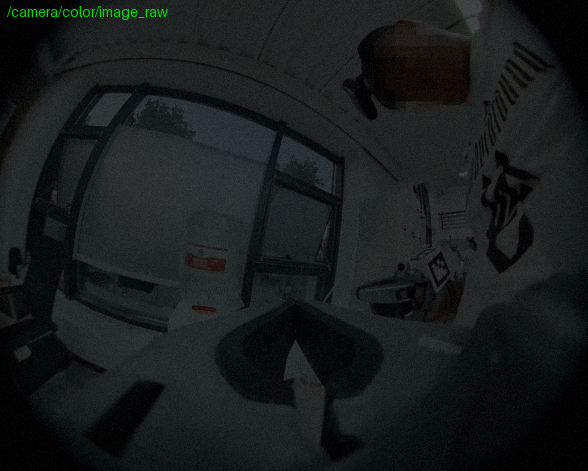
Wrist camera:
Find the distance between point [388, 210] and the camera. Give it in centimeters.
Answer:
111.5 centimetres
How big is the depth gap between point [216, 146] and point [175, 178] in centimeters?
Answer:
16.7 centimetres
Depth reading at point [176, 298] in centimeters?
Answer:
92.1 centimetres
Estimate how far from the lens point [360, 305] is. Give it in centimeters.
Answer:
114.6 centimetres
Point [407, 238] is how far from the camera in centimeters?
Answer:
106.8 centimetres
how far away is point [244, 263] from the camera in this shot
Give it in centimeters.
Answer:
109.4 centimetres
